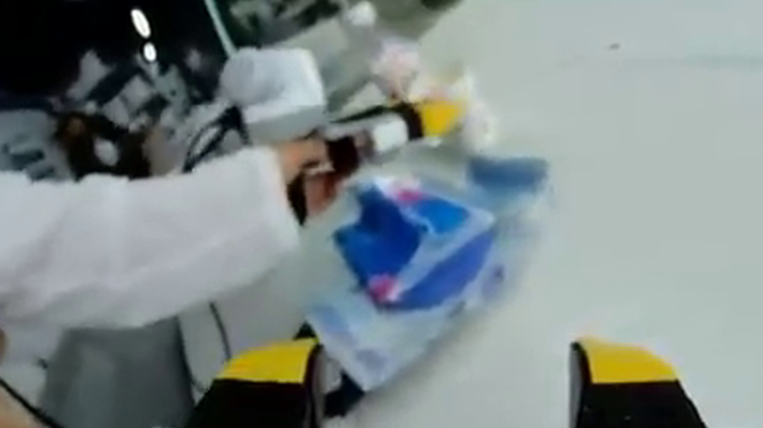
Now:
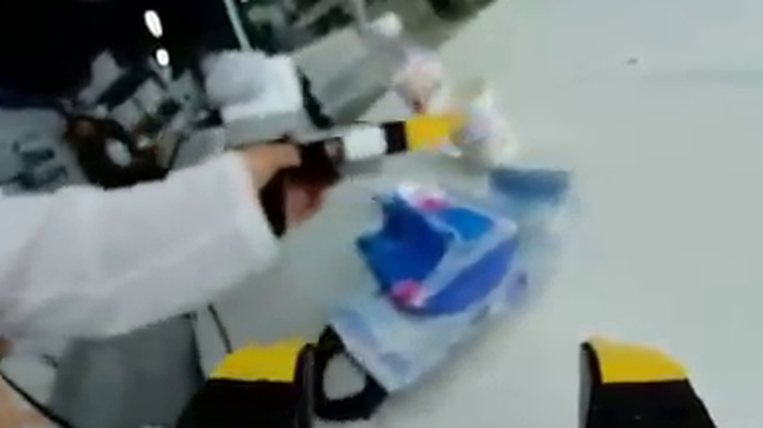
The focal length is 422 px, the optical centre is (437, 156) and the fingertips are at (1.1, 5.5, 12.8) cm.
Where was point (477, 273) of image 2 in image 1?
[453, 266]
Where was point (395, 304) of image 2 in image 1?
[371, 299]
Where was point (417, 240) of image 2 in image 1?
[392, 233]
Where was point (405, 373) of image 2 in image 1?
[380, 370]
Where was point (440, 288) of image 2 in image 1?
[415, 282]
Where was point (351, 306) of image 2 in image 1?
[328, 302]
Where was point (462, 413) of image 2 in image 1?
[441, 410]
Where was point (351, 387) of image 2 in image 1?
[330, 384]
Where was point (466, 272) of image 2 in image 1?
[441, 265]
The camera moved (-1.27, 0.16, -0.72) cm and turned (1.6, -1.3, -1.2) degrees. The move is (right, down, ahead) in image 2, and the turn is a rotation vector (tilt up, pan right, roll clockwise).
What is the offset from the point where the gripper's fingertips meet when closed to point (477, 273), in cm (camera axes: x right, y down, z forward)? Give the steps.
Same point in image 1: (453, 266)
Lens distortion: too large to triangulate
Estimated depth ≈ 29.8 cm
Right of the camera ≈ 2.9 cm
Down from the camera ≈ 8.6 cm
From the fingertips = (right, down, depth) - fingertips = (2.9, 8.6, 29.8) - (1.1, 5.5, 12.8) = (1.8, 3.1, 17.0) cm
If I closed now, would that point be between the fingertips? no
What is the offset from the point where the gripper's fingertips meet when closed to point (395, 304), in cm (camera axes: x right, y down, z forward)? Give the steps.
Same point in image 1: (371, 299)
Lens distortion: too large to triangulate
Estimated depth ≈ 31.4 cm
Right of the camera ≈ -3.3 cm
Down from the camera ≈ 11.6 cm
From the fingertips = (right, down, depth) - fingertips = (-3.3, 11.6, 31.4) - (1.1, 5.5, 12.8) = (-4.4, 6.1, 18.6) cm
If I closed now, would that point be between the fingertips? no
